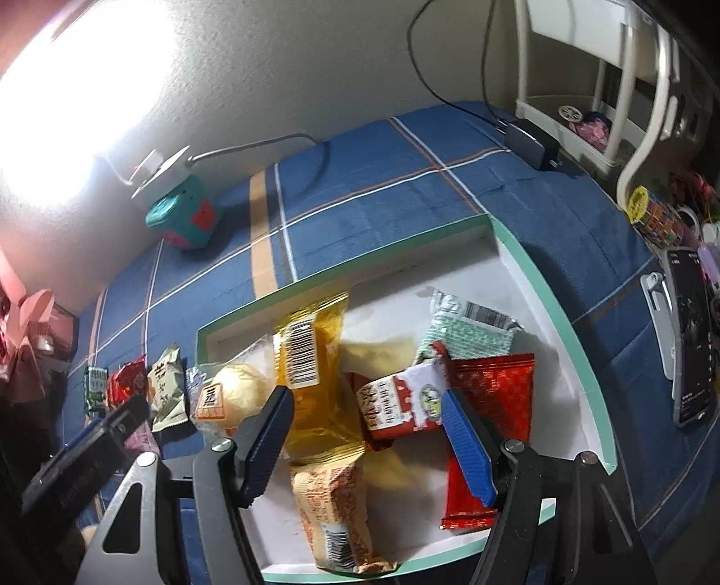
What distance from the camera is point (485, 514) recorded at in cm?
13.7

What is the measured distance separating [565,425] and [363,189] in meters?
0.31

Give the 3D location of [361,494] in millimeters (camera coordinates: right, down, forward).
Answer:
(-2, 114, 151)

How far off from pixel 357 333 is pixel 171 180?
11.55 inches

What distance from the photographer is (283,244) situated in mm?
284

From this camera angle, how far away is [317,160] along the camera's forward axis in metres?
0.34

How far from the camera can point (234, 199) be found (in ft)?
1.18

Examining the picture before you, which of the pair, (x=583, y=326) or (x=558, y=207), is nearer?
(x=583, y=326)

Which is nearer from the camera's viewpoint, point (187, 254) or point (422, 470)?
point (422, 470)

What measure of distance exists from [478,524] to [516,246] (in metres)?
0.21

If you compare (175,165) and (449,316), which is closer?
(449,316)

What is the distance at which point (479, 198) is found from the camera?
0.840 feet

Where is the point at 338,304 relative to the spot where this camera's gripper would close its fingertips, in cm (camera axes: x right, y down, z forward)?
(-2.0, -4.5, 6.6)

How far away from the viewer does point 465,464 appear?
78mm

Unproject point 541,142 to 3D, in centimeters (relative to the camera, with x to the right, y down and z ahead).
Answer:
(20.9, -20.6, 22.9)

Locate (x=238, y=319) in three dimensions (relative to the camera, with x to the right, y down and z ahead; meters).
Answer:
(-0.115, 0.002, 0.233)

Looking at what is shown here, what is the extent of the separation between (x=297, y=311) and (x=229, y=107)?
31.8 cm

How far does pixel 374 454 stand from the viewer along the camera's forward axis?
0.18 metres

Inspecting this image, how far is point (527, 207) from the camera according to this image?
23.9 centimetres

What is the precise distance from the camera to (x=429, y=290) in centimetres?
22.5

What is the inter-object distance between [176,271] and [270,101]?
277 mm

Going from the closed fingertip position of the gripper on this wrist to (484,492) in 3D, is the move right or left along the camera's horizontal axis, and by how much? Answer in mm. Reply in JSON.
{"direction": "right", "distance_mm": 32}

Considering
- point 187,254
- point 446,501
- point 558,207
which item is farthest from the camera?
point 187,254

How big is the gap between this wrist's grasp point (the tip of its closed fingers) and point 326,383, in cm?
4.4

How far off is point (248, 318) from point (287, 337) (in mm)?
73

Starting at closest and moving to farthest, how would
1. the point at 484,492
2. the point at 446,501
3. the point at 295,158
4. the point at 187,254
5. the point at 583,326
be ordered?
the point at 484,492, the point at 446,501, the point at 583,326, the point at 187,254, the point at 295,158

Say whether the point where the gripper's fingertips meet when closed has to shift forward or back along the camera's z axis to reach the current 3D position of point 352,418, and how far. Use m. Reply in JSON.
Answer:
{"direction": "forward", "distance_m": 0.042}
